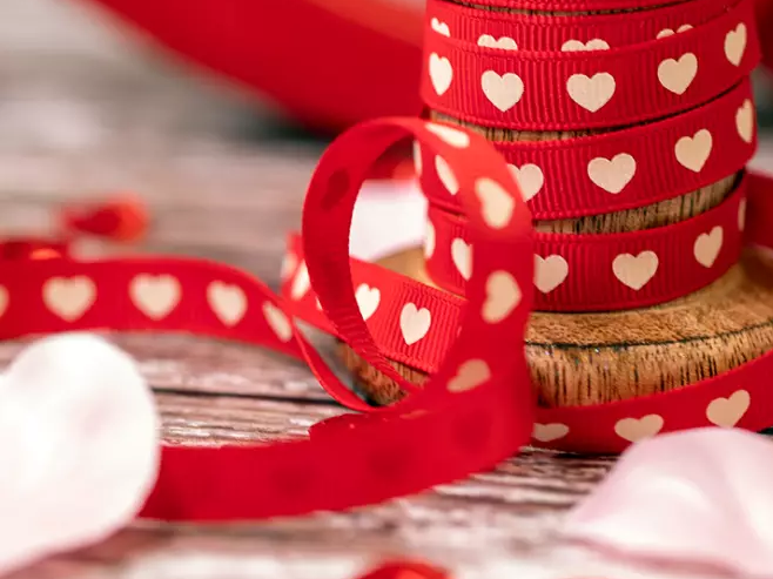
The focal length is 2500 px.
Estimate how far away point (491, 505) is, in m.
0.283
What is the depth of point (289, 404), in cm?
30.7
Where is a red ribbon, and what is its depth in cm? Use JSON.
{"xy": [625, 161], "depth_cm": 29.1}
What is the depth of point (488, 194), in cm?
27.9
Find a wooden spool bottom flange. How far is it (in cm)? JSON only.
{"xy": [637, 336], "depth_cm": 29.4}
